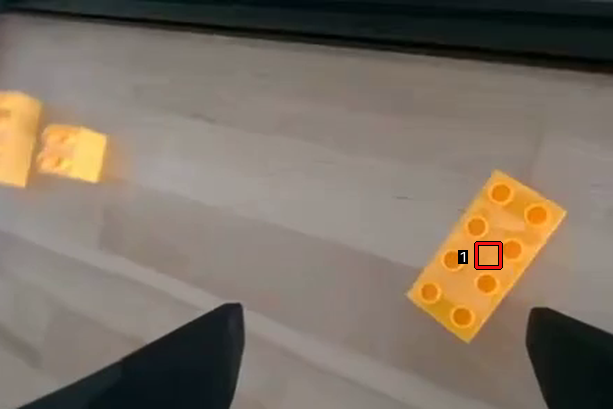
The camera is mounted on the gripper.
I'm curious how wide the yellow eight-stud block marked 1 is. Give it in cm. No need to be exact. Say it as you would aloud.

three centimetres

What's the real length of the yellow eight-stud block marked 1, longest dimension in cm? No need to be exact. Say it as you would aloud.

six centimetres

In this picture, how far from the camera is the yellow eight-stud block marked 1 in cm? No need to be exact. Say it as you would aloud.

eighteen centimetres

